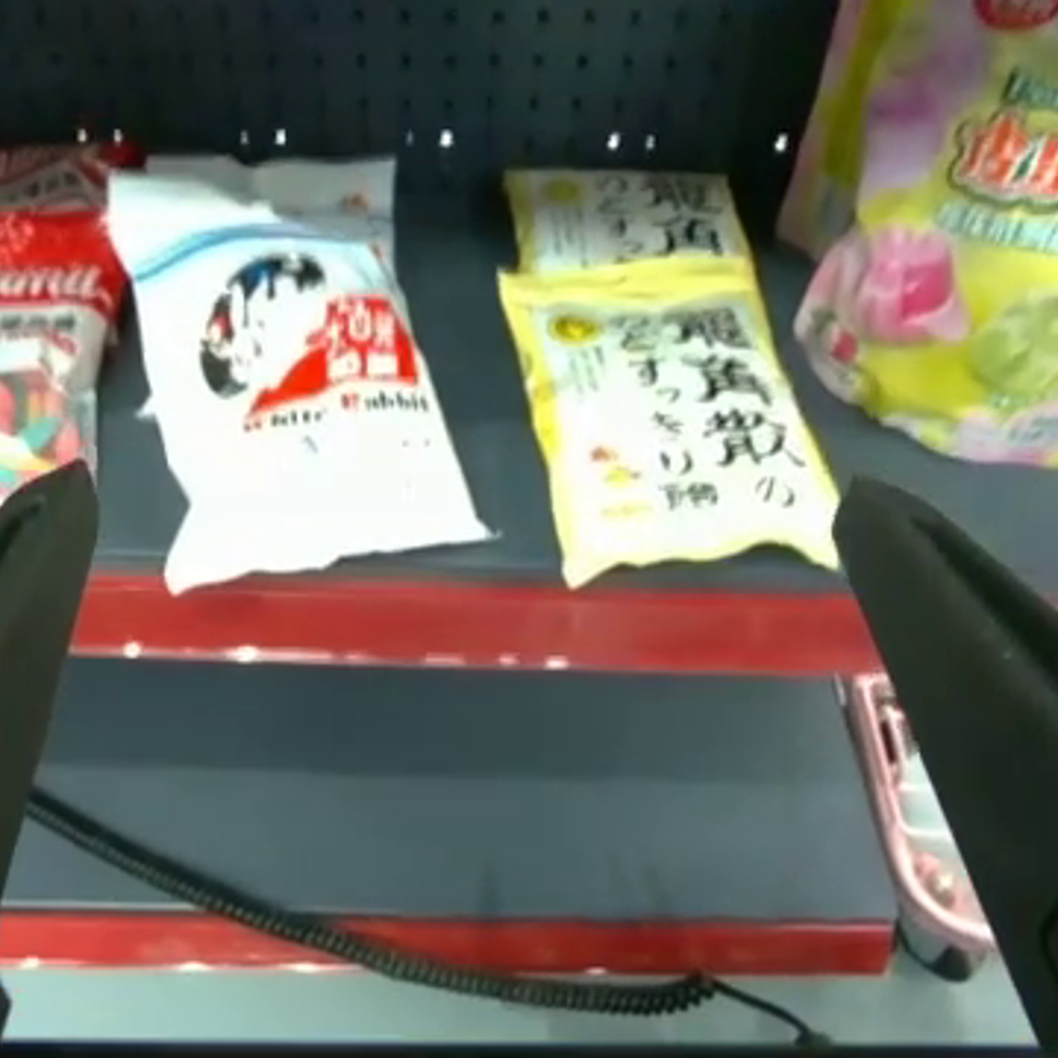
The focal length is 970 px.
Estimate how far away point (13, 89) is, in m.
0.458
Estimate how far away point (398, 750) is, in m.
0.630
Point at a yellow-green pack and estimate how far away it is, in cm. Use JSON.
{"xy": [686, 471], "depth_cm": 35.8}
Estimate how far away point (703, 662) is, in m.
0.359
